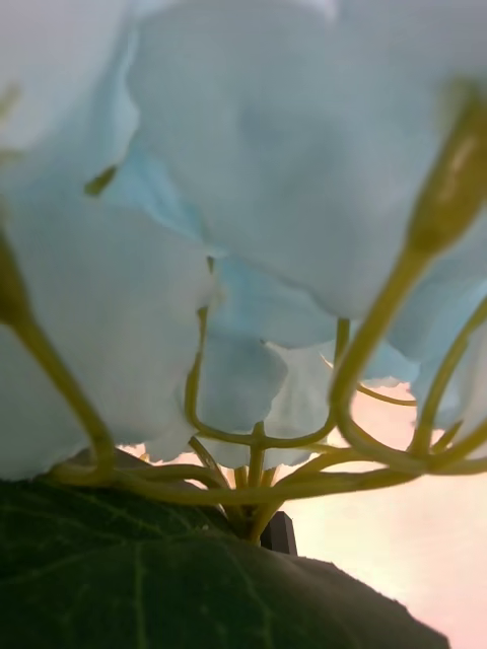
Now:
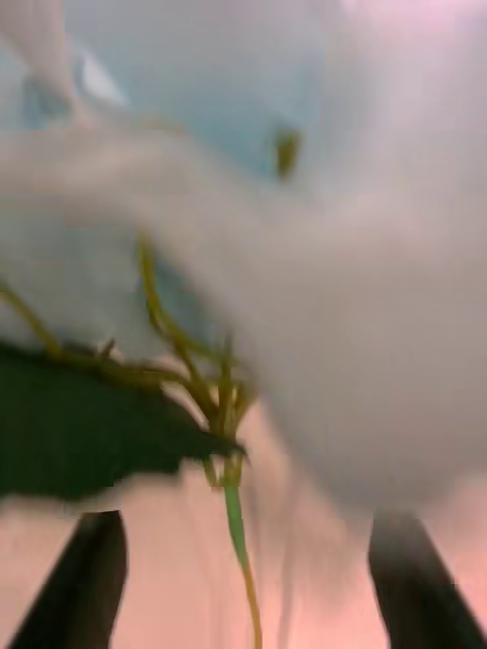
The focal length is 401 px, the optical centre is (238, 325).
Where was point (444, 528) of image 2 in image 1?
out of view
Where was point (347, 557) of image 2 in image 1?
out of view
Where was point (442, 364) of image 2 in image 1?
out of view
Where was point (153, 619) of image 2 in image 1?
out of view
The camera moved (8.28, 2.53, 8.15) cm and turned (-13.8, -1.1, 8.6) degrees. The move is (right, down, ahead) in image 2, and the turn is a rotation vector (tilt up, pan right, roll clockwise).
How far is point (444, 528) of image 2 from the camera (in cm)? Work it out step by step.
Match in image 1: out of view, so can't triangulate
Depth by eye ≈ 12.1 cm
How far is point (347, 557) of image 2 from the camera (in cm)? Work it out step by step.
Match in image 1: out of view, so can't triangulate
Depth by eye ≈ 13.2 cm
